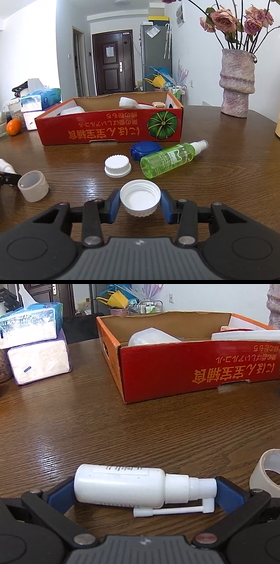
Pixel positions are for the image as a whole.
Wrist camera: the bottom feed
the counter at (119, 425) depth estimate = 21.3 centimeters
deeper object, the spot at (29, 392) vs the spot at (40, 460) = the spot at (29, 392)
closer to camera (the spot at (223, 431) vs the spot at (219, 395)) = the spot at (223, 431)
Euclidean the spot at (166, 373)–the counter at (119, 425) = 7.6 centimeters
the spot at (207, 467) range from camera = 16.5 centimeters
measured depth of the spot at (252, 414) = 21.8 centimeters
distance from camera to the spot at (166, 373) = 22.5 centimeters
